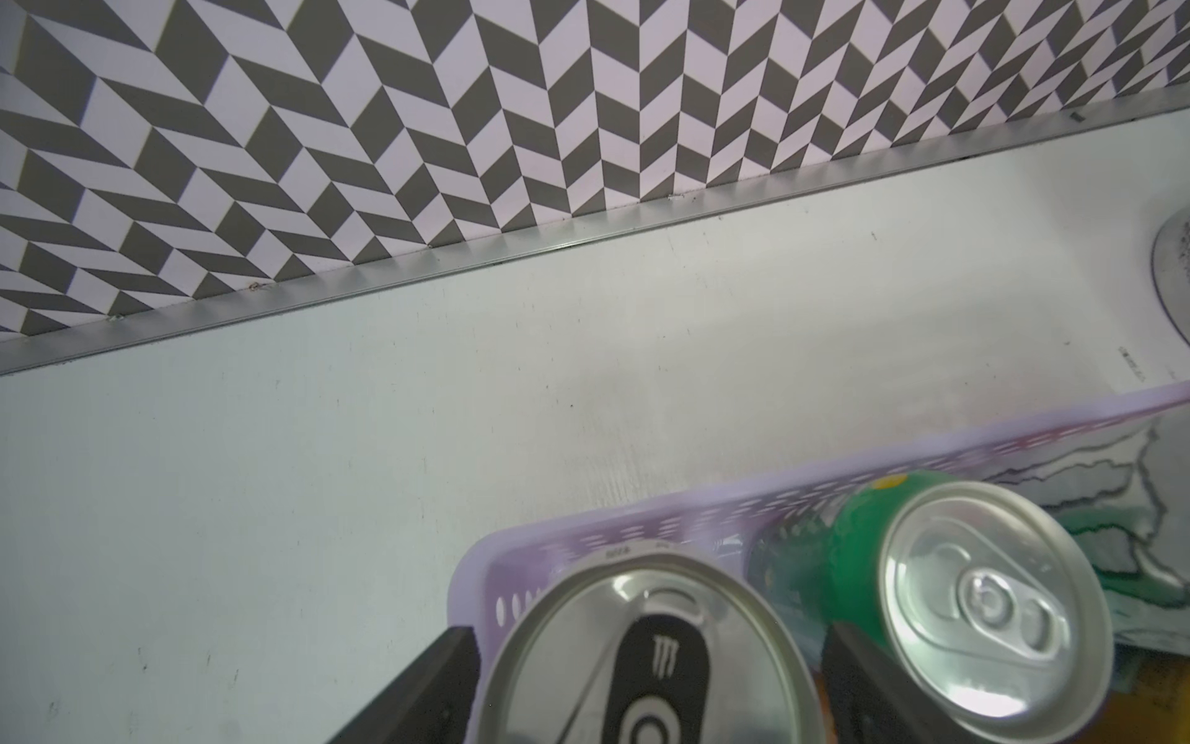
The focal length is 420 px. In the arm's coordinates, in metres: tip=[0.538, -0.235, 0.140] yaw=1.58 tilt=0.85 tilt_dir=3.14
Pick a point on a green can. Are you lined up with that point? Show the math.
Green can: pixel (931, 559)
Where the gripper would land if it went straight down: (627, 604)
Offset right in the picture ~ 0.074 m
Offset up in the picture ~ 0.014 m
Picture right, in the arm's axes = (cos(yaw), sin(yaw)) = (cos(1.58), sin(1.58)) = (-0.009, 1.000)
Picture up, in the arm's axes = (-sin(yaw), cos(yaw)) = (-1.000, -0.009)
Move = offset right * picture right + offset up * picture up = 0.074 * (-0.009, 1.000) + 0.014 * (-1.000, -0.009) = (-0.015, 0.074) m
Target = tip + move = (0.538, -0.235) + (-0.015, 0.074) = (0.523, -0.161) m
Distance to move = sqrt((-0.015)**2 + 0.074**2) = 0.076 m
Lined up (within 0.02 m)? 0.076 >= 0.02, so no
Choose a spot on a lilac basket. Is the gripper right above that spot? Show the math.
Lilac basket: pixel (514, 553)
Where the gripper would land if it went straight down: (627, 604)
Offset right in the picture ~ -0.037 m
Offset up in the picture ~ 0.018 m
Picture right, in the arm's axes = (cos(yaw), sin(yaw)) = (cos(1.58), sin(1.58)) = (-0.009, 1.000)
Picture up, in the arm's axes = (-sin(yaw), cos(yaw)) = (-1.000, -0.009)
Move = offset right * picture right + offset up * picture up = -0.037 * (-0.009, 1.000) + 0.018 * (-1.000, -0.009) = (-0.018, -0.037) m
Target = tip + move = (0.538, -0.235) + (-0.018, -0.037) = (0.520, -0.272) m
Distance to move = sqrt((-0.018)**2 + (-0.037)**2) = 0.041 m
Lined up (within 0.02 m)? 0.041 >= 0.02, so no
